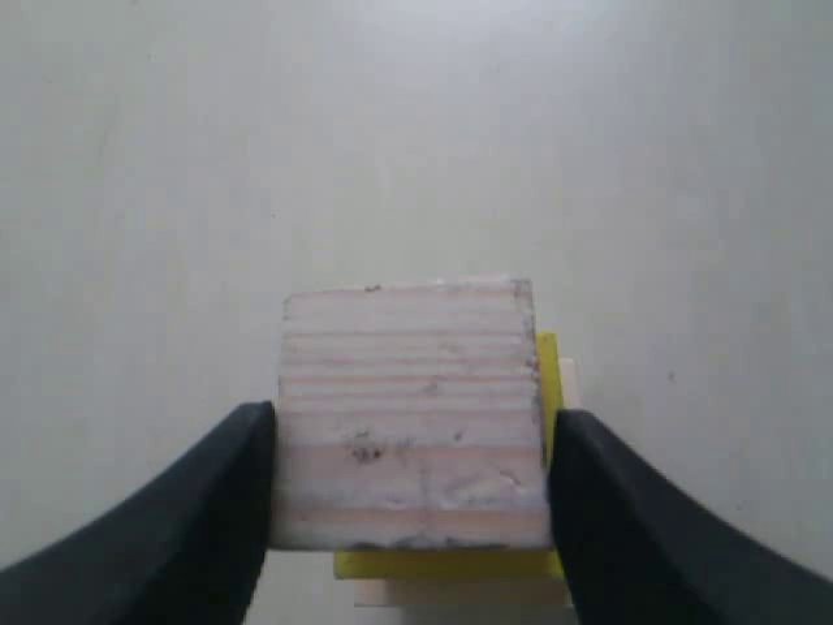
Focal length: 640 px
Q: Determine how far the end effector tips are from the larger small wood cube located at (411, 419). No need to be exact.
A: I estimate 1 centimetre.
